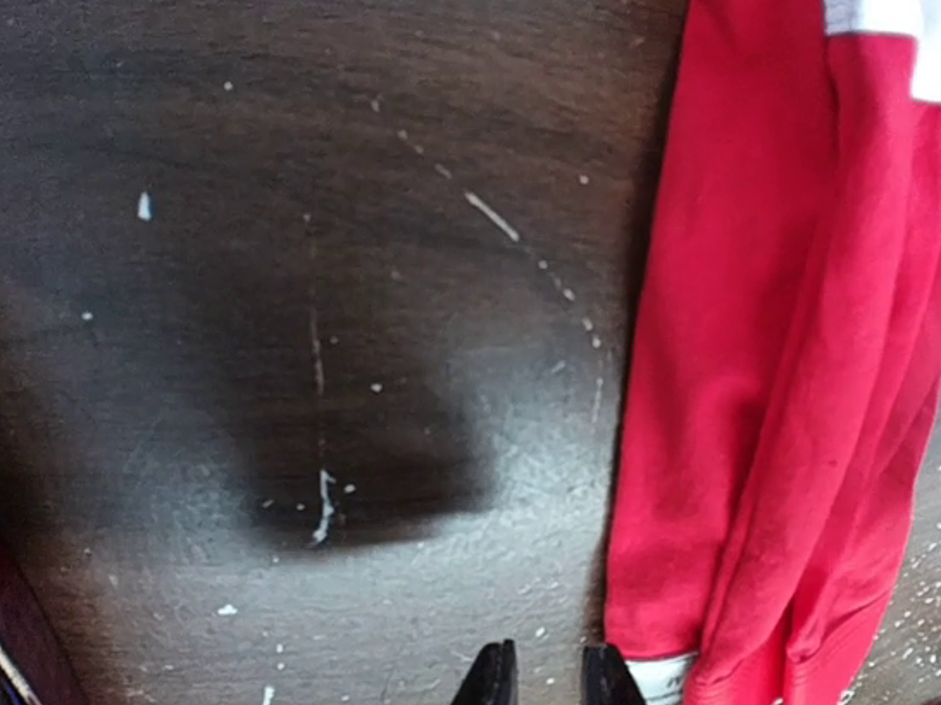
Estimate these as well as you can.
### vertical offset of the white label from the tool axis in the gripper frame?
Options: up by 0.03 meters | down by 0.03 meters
down by 0.03 meters

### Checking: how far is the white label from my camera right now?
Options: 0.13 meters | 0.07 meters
0.13 meters

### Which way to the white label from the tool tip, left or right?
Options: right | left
right

